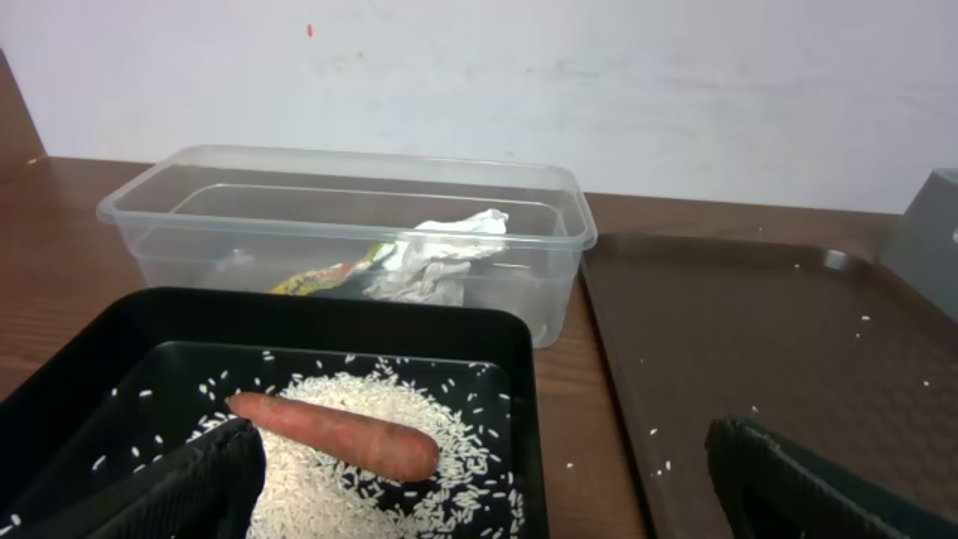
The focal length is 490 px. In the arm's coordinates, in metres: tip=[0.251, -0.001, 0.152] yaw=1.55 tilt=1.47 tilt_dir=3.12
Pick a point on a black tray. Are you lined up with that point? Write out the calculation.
Black tray: pixel (174, 336)
Going straight down, the gripper lands: below the image
Offset right in the image: about -0.202 m
Offset up in the image: about 0.197 m
Image right, in the arm's axes = (cos(yaw), sin(yaw)) = (cos(1.55), sin(1.55)) = (0.021, 1.000)
Image up, in the arm's axes = (-sin(yaw), cos(yaw)) = (-1.000, 0.021)
Move = offset right * image right + offset up * image up = -0.202 * (0.021, 1.000) + 0.197 * (-1.000, 0.021) = (-0.201, -0.198) m
Goal = tip + move = (0.251, -0.001) + (-0.201, -0.198) = (0.050, -0.199) m
Distance to move = sqrt((-0.201)^2 + (-0.198)^2) = 0.282 m
Lined up (within 0.02 m)? 0.282 >= 0.02, so no
